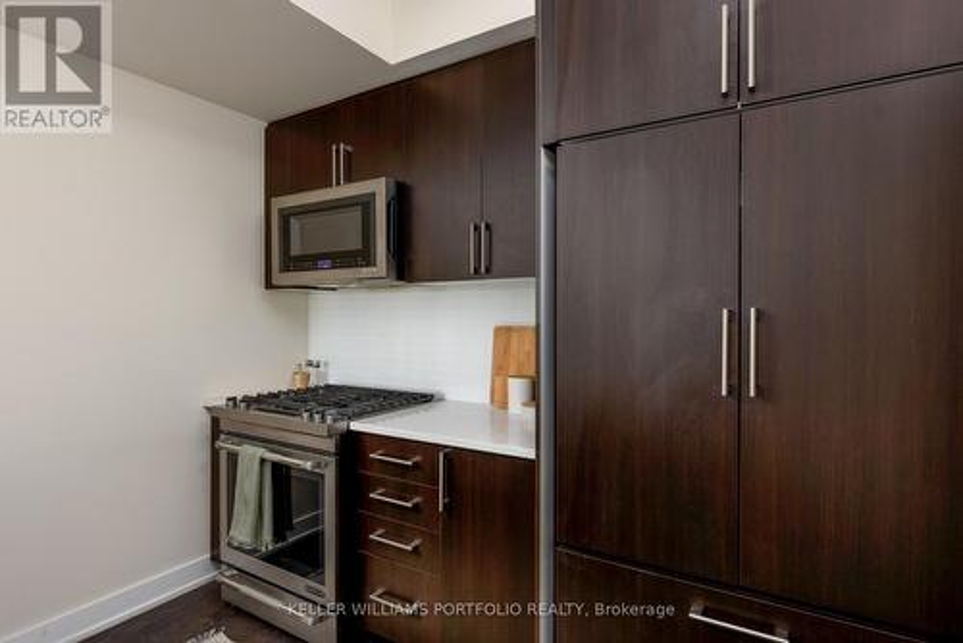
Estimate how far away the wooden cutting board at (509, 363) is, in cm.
226.6
